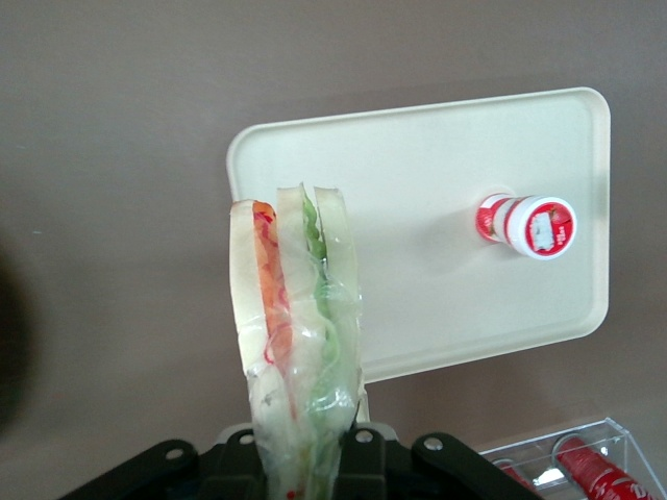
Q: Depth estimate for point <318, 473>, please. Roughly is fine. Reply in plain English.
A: Roughly 11 cm from the viewpoint.
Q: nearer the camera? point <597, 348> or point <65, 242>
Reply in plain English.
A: Point <65, 242> is the nearer one.
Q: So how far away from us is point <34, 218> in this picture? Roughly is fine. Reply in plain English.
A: Depth: 35 cm.
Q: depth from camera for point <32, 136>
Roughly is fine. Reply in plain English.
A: Roughly 33 cm from the viewpoint.
